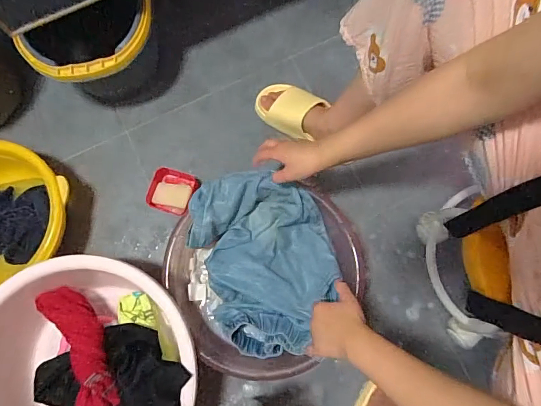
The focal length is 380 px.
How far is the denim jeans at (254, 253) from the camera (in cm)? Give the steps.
Opposite edges: (263, 170), (263, 358)
Physical span ≈ 33.4 cm
Span in pixels = 358 - 170 = 188 px
Depth = focal length * physical span / span in pixels = 380 * 33.4 / 188 = 67.5 cm
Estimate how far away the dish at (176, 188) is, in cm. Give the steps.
Opposite edges: (155, 171), (200, 186)
Physical span ≈ 10.0 cm
Span in pixels = sqrt((200 - 155)^2 + (186 - 171)^2) = 47 px
Depth = focal length * physical span / span in pixels = 380 * 10.0 / 47 = 80.9 cm
